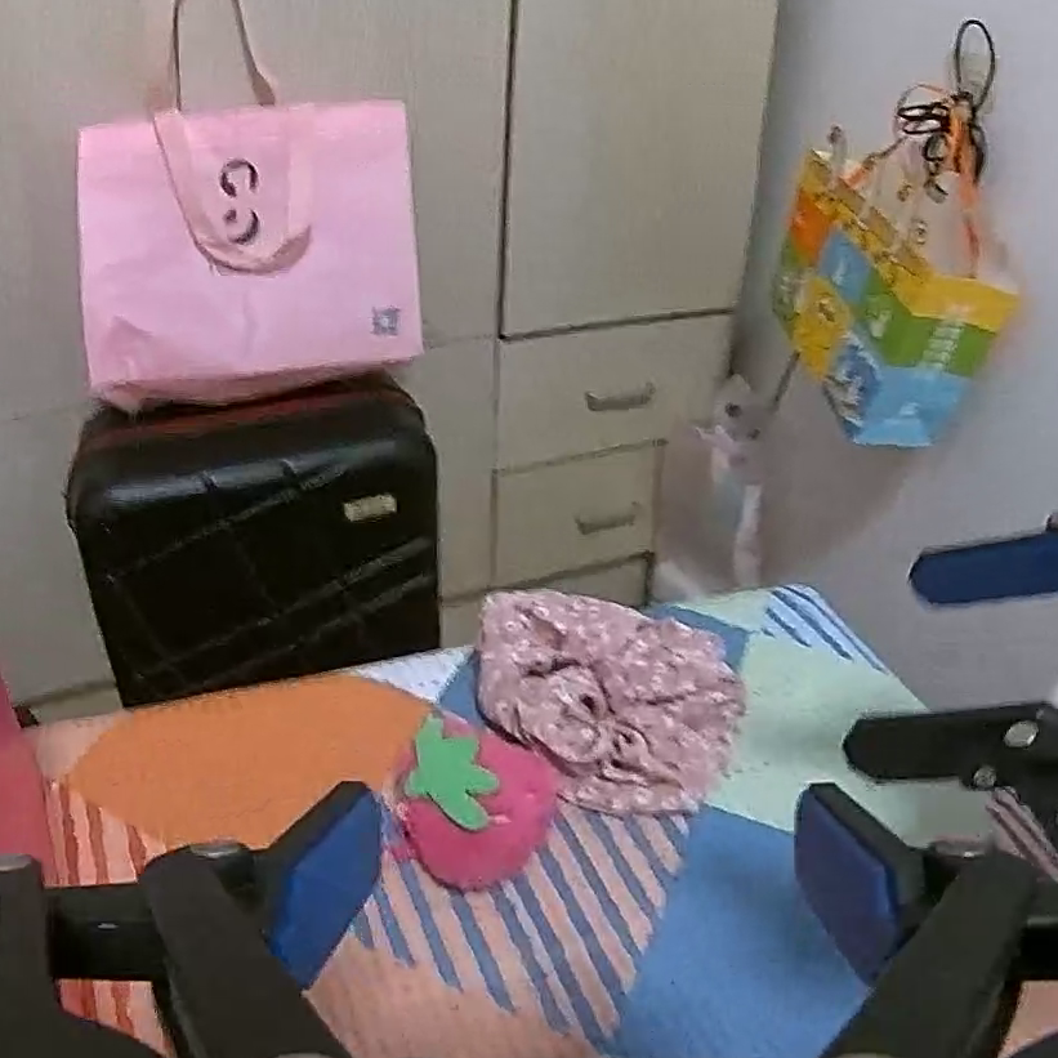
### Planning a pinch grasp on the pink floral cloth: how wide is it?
around 10.6 cm

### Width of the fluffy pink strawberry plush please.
around 5.5 cm

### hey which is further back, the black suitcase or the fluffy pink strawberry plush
the black suitcase

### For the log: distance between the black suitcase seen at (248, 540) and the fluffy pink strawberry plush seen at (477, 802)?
around 57.6 cm

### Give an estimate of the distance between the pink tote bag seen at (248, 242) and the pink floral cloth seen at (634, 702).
around 61.5 cm

